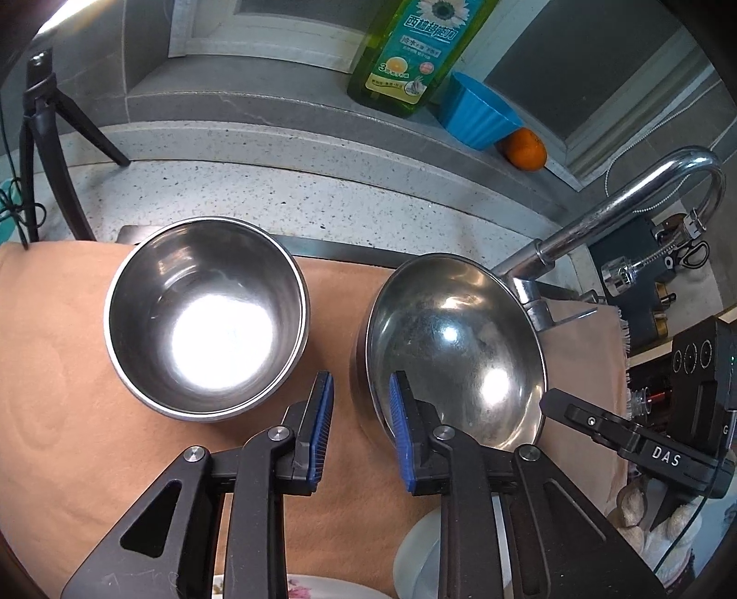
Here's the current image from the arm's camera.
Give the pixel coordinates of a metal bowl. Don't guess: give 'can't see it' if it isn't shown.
x=204, y=317

